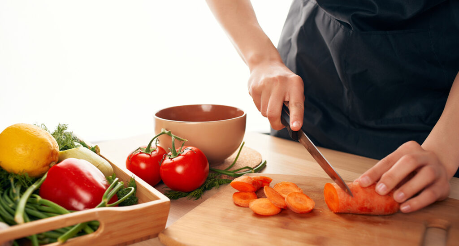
Query: The brown bowl near (203, 129): less than 0.36 m from camera? Return JSON.
Result: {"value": false}
Query: I want the one farther from the camera, the surface at (378, 195) or the surface at (365, 22). Return JSON.
Result: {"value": "surface at (365, 22)"}
Query: Say whether the kitchen knife is located less than 1.4 m from the camera that shot this. Return JSON.
Result: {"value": true}
Query: Estimate the camera's range to the surface at (281, 121). In metres, please. Return JSON.
Result: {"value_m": 0.731}
Query: What distance is the surface at (191, 171) from the camera at? In metres, please. Return JSON.
Result: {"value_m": 0.655}
Query: Taking depth into account, what's the distance between the surface at (281, 121) and the brown bowl near (203, 129)? In metres, please. Return JSON.
Result: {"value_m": 0.133}
